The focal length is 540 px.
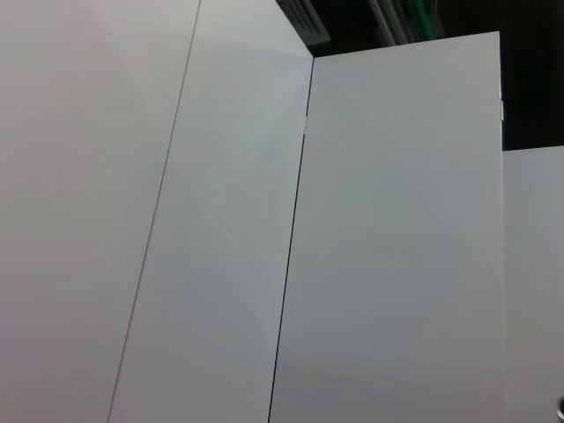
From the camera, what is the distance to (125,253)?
2.101 feet

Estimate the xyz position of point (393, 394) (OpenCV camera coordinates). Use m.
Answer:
(0.186, 0.286, 0.859)

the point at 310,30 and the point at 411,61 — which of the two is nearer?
the point at 411,61

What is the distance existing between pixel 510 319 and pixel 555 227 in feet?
0.88

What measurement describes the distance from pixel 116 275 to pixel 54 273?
0.09 meters

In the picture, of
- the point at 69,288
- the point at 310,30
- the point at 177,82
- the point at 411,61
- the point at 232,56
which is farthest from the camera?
the point at 310,30

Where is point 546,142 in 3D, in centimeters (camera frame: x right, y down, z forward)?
(174.0, -46.6, 348.7)

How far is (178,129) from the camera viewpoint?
74.4cm

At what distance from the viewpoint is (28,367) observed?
1.701 feet

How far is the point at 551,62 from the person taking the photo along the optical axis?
10.390ft

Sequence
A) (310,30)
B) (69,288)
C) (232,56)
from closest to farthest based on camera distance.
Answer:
(69,288) → (232,56) → (310,30)

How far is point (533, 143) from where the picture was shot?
352.2 cm

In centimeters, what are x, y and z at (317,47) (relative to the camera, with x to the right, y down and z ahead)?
(23.7, -95.9, 308.0)

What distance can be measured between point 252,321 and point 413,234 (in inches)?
12.67

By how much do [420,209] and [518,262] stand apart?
56.3cm

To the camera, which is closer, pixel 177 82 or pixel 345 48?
pixel 177 82

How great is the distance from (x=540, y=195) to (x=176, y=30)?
1097 millimetres

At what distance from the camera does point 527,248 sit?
1.39m

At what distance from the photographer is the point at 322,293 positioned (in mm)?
962

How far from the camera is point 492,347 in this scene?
2.751 feet

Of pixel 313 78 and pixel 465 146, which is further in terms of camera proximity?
pixel 313 78

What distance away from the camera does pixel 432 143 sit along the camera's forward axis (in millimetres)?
1007

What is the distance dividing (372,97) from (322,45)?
210.1cm
